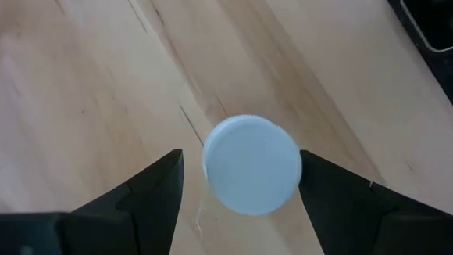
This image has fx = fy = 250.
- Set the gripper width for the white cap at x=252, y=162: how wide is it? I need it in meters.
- I'd say 0.039 meters.
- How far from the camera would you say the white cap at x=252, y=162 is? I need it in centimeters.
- Depth: 9.7 centimeters.
